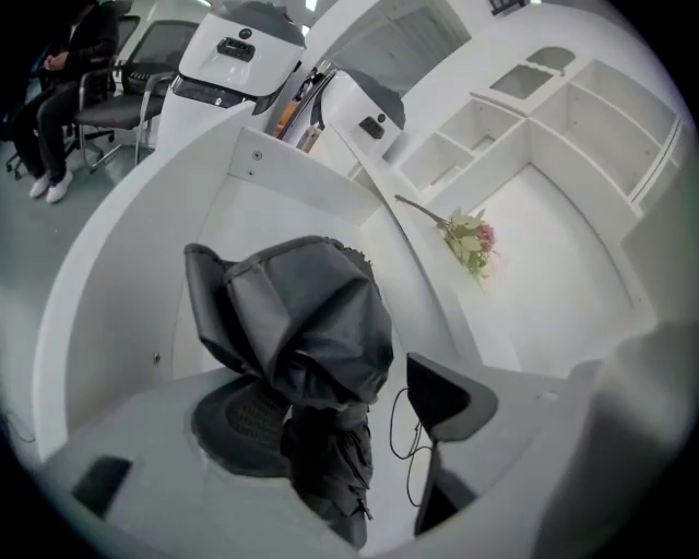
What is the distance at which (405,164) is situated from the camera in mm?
622

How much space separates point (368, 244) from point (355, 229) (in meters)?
0.043

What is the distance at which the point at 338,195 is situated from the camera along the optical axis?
0.957 ft

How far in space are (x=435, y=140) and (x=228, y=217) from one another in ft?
2.640

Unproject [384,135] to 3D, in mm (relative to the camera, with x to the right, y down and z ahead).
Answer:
(211, -834, 795)

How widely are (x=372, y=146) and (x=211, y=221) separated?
1.031 metres

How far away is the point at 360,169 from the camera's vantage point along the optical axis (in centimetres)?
28.1

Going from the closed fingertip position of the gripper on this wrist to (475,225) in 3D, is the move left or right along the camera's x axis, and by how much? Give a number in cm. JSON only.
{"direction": "right", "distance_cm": 21.2}

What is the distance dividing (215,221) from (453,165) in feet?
3.180

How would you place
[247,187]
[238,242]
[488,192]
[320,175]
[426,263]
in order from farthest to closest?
1. [488,192]
2. [320,175]
3. [247,187]
4. [238,242]
5. [426,263]

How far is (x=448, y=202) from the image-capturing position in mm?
536

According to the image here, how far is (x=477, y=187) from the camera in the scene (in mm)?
488

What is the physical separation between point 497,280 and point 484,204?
1.080 ft

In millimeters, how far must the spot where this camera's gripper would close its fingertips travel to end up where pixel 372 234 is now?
271

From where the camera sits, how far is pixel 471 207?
23.16 inches

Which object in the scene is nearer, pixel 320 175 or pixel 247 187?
pixel 247 187

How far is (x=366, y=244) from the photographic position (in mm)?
349

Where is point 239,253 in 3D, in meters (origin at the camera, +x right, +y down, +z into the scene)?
(-0.127, -0.026, 0.170)

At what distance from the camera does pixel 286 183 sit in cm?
24.4

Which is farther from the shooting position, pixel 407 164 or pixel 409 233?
pixel 407 164

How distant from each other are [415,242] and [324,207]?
20.9 centimetres

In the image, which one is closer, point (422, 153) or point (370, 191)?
point (370, 191)

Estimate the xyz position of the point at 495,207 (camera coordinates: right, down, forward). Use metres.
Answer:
(0.609, -0.285, 0.527)

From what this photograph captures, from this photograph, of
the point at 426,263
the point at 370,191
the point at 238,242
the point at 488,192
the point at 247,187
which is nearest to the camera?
the point at 426,263

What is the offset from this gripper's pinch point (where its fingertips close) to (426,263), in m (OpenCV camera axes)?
(0.066, -0.065, 0.040)

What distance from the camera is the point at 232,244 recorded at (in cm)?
16.8
